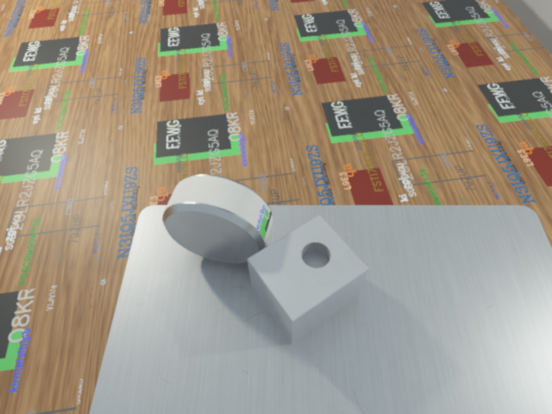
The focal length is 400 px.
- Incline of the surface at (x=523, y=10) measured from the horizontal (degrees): 90
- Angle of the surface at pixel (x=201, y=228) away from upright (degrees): 0
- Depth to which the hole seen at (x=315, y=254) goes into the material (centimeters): 1.5
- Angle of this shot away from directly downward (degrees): 35
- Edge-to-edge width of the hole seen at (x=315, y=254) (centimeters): 2.2
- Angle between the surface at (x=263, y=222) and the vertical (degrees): 21
